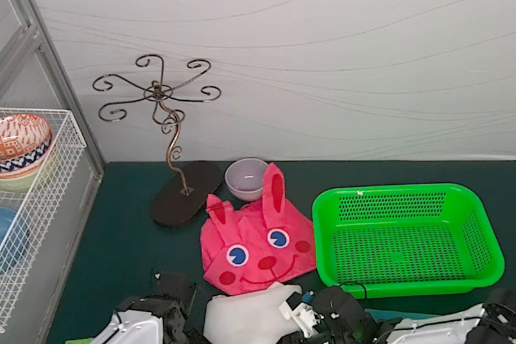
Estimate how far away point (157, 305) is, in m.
0.65
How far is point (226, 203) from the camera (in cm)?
112.7
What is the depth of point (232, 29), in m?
0.98
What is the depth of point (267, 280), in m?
1.00
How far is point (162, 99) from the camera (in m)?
0.92
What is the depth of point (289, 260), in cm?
102.5
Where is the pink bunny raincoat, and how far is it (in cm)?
(249, 242), 105.4 cm
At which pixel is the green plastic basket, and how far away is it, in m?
(405, 237), 1.088 m
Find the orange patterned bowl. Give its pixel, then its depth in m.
(0, 146), 0.744 m
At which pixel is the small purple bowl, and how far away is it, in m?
(244, 173), 1.145 m
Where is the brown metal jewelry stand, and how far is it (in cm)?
(192, 185), 116.3 cm
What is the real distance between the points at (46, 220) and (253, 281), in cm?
42.9
